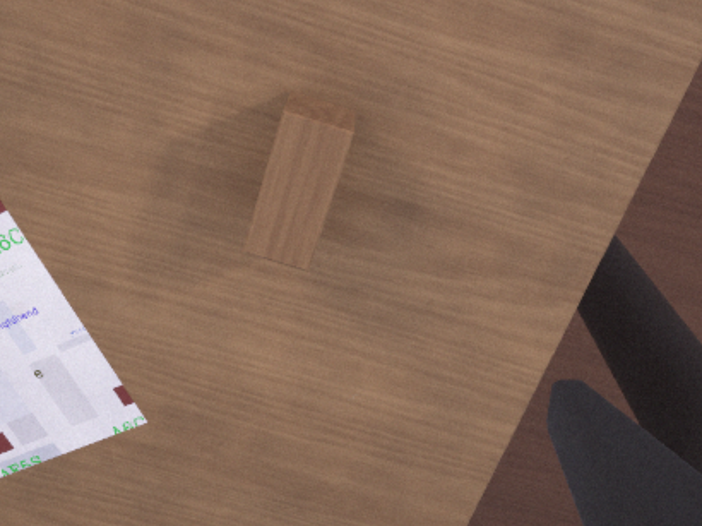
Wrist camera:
How far does the camera sit from the point at x=26, y=223?
38.4 centimeters
Tell me if the point at x=430, y=247 is nearer to the camera than 20 centimeters. Answer yes or no.
no
Which is farther out, the block at x=300, y=180 or the point at x=134, y=448?
the point at x=134, y=448
How far is the point at x=134, y=76 from me, looking through this camera?
35.0 centimeters
The block at x=300, y=180 and the point at x=430, y=247: distance?
9.0 centimeters
How far is the point at x=134, y=76 to the point at x=134, y=448?
22.3 centimeters
